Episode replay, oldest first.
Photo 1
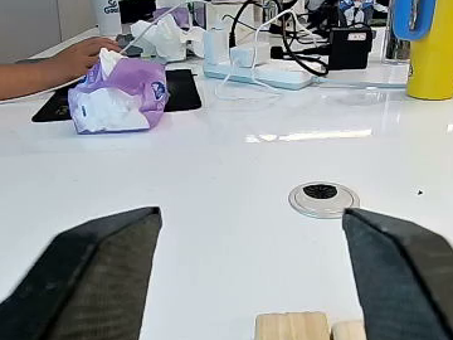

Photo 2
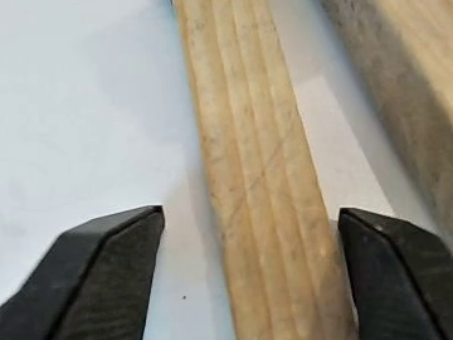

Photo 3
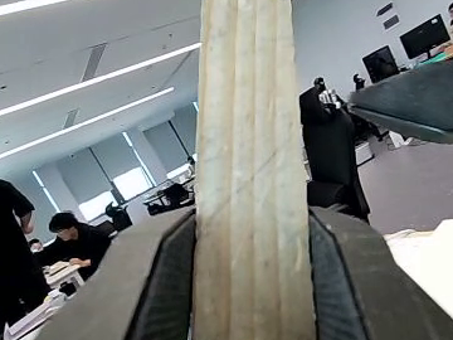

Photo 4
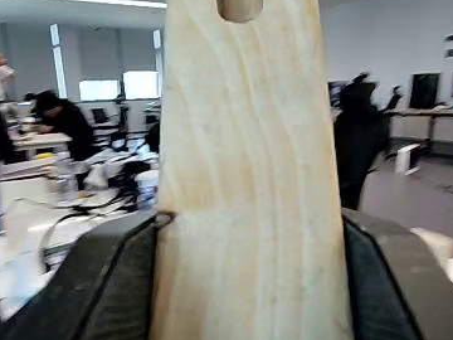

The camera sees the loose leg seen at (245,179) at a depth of 3.4 inches.
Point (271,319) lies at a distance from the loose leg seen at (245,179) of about 1.2 inches.
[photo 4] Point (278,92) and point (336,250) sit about 1.5 inches from each other.
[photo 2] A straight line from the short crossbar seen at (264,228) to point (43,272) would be 1.8 inches long.
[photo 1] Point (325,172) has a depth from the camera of 14.4 inches.
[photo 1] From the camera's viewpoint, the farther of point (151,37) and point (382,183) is point (151,37).
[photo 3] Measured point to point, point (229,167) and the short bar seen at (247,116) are 0.6 inches apart.
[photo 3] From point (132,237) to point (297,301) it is 1.5 inches.
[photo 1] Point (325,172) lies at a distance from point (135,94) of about 10.6 inches.
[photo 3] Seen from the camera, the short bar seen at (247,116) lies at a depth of 3.9 inches.
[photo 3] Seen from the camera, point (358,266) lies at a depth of 2.6 inches.
